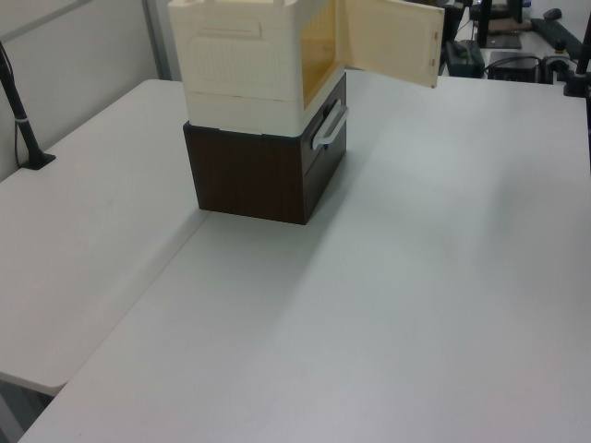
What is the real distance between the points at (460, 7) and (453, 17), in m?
0.022
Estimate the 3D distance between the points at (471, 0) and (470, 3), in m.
0.006
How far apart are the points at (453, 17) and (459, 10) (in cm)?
2.1
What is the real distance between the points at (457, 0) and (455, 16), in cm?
2.8
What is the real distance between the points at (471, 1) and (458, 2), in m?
0.104
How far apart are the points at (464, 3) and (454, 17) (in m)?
0.036
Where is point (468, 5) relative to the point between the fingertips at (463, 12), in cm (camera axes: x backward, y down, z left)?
-2.9, -2.6, -2.0
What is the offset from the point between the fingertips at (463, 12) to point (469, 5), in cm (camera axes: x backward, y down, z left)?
-2.8, -2.6, -2.2
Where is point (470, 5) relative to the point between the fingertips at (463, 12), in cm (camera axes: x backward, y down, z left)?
-2.7, -2.5, -2.3
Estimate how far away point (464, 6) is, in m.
1.081
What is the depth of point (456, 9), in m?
1.084
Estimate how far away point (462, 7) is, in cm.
107.8
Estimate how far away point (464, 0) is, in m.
1.055
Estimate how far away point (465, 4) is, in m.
1.078
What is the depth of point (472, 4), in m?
1.160
